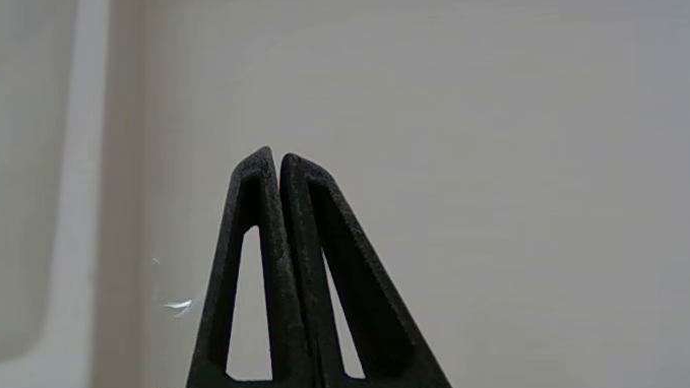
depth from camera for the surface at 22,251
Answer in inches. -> From where the picture was taken, the surface at 22,251 is about 11.8 inches away.
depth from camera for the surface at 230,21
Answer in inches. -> From where the picture was taken, the surface at 230,21 is about 13.8 inches away.
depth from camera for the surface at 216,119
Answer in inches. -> From where the picture was taken, the surface at 216,119 is about 12.5 inches away.
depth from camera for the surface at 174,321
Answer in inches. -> From where the picture was taken, the surface at 174,321 is about 10.4 inches away.
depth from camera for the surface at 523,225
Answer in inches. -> From where the picture was taken, the surface at 523,225 is about 11.8 inches away.
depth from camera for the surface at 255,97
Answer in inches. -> From where the picture was taken, the surface at 255,97 is about 12.8 inches away.
